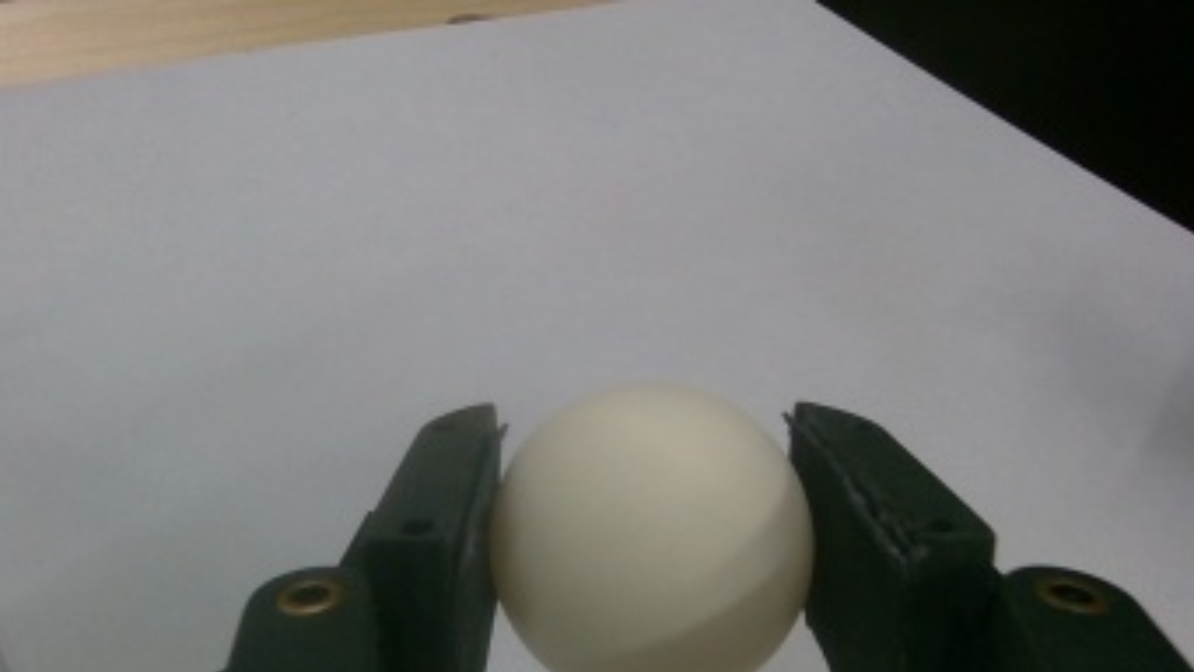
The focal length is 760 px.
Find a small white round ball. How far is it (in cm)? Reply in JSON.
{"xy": [653, 540], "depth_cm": 6.9}
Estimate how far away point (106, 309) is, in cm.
22.4
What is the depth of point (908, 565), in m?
0.069
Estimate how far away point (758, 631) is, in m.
0.078
